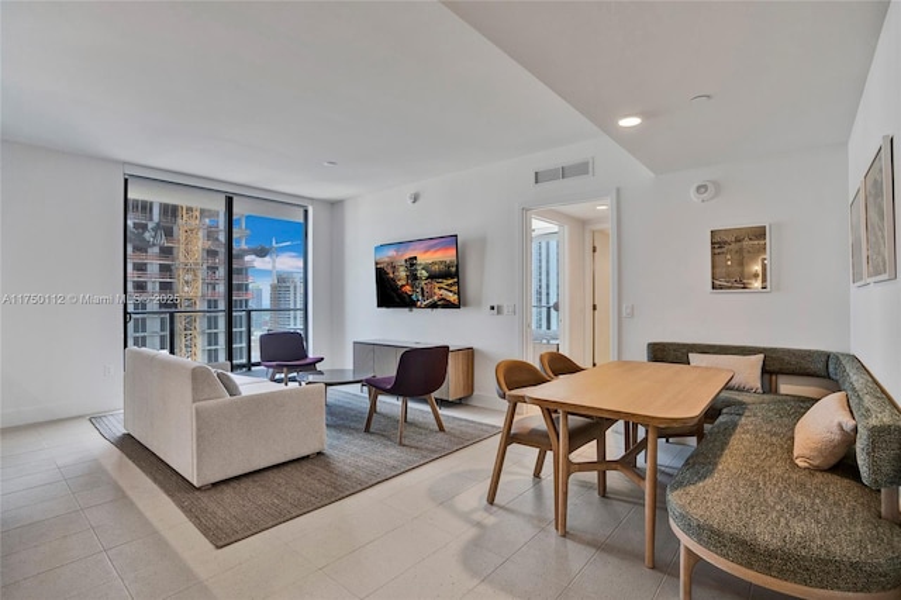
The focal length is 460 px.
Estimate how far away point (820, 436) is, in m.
1.886
